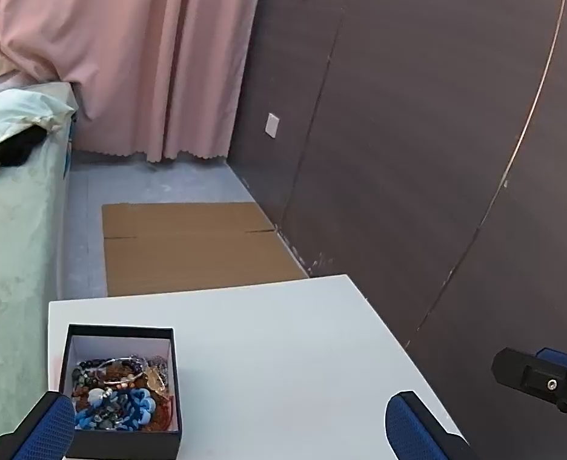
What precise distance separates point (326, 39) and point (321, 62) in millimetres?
88

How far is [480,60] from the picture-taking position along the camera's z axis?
2.261 feet

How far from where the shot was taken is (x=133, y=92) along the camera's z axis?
150.1 centimetres

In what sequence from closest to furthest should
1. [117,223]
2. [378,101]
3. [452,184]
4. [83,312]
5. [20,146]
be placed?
[83,312] → [20,146] → [452,184] → [378,101] → [117,223]

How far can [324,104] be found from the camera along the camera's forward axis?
47.93 inches

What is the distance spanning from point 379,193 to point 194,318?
0.719 meters

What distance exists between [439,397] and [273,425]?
0.630 metres

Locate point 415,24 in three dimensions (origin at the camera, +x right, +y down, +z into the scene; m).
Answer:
(0.363, -0.549, 0.837)

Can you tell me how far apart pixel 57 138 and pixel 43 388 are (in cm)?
76.4

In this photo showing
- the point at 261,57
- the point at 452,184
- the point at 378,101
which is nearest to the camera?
the point at 452,184

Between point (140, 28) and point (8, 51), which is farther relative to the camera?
point (140, 28)

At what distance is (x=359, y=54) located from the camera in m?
1.042

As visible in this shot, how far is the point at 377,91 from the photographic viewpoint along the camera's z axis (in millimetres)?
996

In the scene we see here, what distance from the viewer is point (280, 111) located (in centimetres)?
147.5

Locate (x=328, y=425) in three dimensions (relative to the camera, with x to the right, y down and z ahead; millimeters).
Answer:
(52, 201, 352)

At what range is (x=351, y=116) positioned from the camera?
3.605ft

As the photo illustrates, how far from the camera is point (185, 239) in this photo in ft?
4.326

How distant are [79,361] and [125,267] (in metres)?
0.838

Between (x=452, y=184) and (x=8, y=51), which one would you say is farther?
(x=8, y=51)

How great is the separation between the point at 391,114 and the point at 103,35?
1.195 m

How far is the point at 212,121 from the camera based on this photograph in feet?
5.666

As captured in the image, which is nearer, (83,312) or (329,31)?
(83,312)

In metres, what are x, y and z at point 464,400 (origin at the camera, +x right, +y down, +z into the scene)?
(0.433, 0.367, 0.721)
